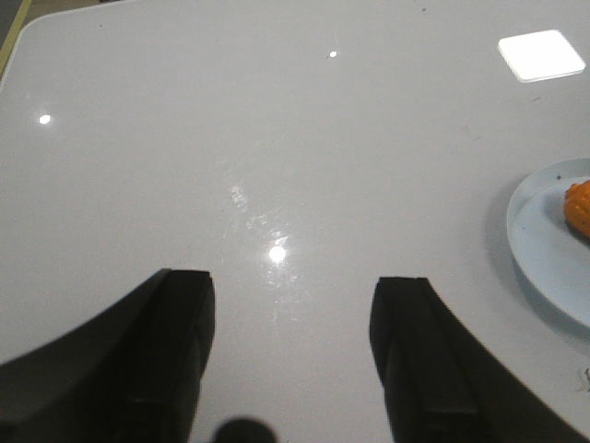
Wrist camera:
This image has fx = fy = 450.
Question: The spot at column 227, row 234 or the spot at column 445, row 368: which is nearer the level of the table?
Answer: The spot at column 227, row 234

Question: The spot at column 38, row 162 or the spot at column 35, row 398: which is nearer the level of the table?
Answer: The spot at column 38, row 162

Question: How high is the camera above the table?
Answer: 15.1 inches

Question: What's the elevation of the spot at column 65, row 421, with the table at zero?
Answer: 12.5 inches

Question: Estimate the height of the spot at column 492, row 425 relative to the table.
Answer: 12.0 inches

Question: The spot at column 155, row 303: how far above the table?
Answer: 11.5 inches

